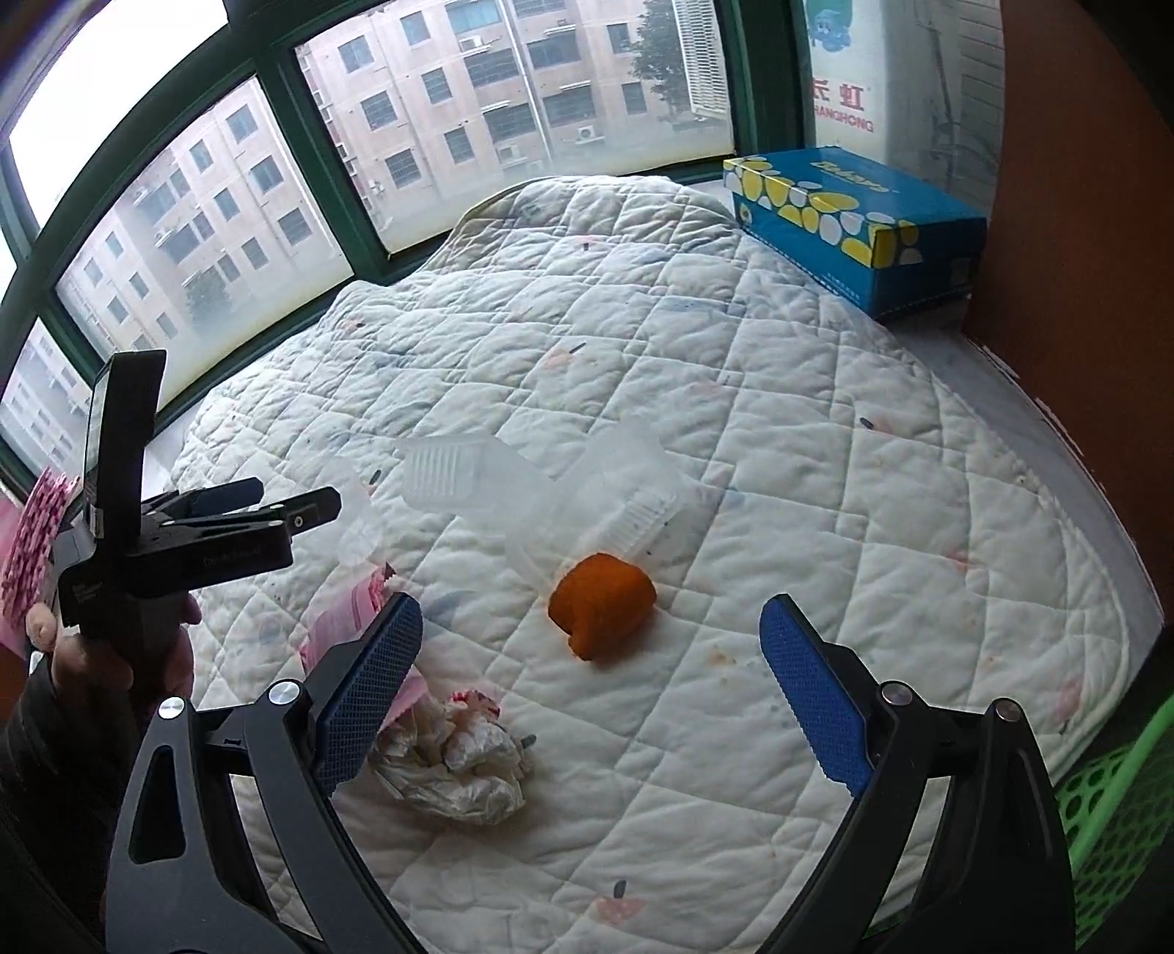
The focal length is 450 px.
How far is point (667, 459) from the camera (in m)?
0.25
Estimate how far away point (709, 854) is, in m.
0.13
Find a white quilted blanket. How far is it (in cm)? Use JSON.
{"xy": [734, 514], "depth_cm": 22.4}
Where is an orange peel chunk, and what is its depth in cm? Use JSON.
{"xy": [602, 603], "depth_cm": 19.1}
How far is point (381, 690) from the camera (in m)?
0.08
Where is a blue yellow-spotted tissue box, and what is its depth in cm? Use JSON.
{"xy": [850, 221], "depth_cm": 24.5}
